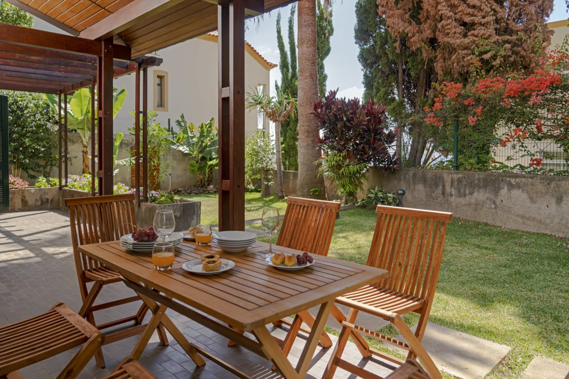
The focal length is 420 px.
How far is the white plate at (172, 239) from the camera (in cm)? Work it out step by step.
Edge pixels: (120, 241), (182, 240)
Actual size ~ 38.5 cm
Apparent size = sqrt((182 - 120)**2 + (241 - 240)**2) = 62 px
Depth = focal length * actual size / apparent size = 420 * 38.5 / 62 = 260.8 cm
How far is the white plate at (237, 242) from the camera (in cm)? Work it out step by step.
Edge pixels: (213, 241), (256, 241)
Actual size ~ 25.9 cm
Apparent size = 256 - 213 = 43 px
Depth = focal length * actual size / apparent size = 420 * 25.9 / 43 = 253.0 cm
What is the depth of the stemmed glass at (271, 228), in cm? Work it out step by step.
Edge pixels: (270, 207), (270, 253)
Actual size ~ 27.4 cm
Apparent size = 253 - 207 = 46 px
Depth = focal length * actual size / apparent size = 420 * 27.4 / 46 = 250.2 cm
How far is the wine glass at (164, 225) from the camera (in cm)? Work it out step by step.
Edge pixels: (164, 209), (164, 242)
Actual size ~ 19.2 cm
Apparent size = 242 - 209 = 33 px
Depth = focal length * actual size / apparent size = 420 * 19.2 / 33 = 244.4 cm
